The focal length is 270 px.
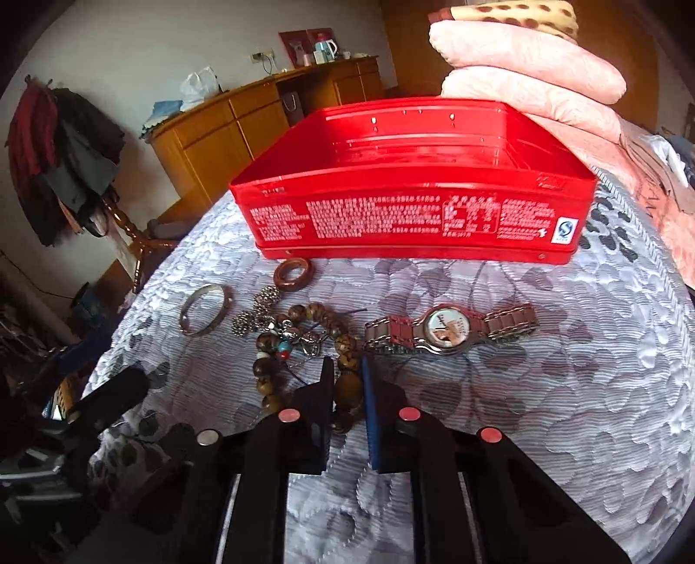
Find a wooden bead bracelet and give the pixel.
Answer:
(305,342)

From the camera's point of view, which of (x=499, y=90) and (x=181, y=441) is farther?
(x=499, y=90)

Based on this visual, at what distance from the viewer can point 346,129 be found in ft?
1.017

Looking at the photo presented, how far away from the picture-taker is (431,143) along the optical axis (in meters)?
0.298

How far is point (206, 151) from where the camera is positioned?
1.191 m

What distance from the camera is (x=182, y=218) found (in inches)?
61.37

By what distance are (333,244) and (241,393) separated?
4.47 inches

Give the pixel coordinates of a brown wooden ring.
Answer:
(293, 273)

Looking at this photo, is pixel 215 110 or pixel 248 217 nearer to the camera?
pixel 248 217

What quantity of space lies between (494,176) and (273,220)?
143 millimetres

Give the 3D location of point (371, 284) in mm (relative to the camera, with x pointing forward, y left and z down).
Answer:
(171, -15, -7)

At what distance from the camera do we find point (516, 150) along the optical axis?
23.3 cm

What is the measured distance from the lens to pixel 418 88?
2.893 meters

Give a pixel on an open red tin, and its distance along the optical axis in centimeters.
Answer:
(417, 208), 14.5 centimeters

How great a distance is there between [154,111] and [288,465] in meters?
1.919

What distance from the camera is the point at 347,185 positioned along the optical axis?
0.143 meters

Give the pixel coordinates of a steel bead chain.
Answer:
[256, 313]

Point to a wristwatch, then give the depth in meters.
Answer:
(448, 328), 0.132 meters

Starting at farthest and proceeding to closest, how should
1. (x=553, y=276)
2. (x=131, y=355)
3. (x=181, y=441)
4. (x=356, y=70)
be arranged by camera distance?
(x=356, y=70) → (x=131, y=355) → (x=553, y=276) → (x=181, y=441)

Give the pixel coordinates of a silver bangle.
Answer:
[204, 309]

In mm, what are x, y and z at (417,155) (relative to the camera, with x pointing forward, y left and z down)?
(300, -90, -180)

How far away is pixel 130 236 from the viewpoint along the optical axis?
1.106 metres

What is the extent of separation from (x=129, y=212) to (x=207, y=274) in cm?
177.0
